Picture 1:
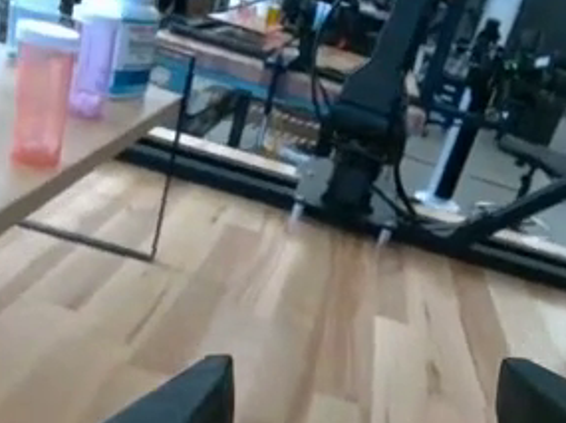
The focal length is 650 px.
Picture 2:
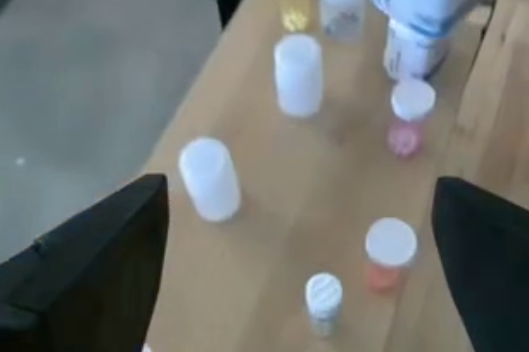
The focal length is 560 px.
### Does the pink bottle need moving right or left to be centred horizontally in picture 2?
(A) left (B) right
A

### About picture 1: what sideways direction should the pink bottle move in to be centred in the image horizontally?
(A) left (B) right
B

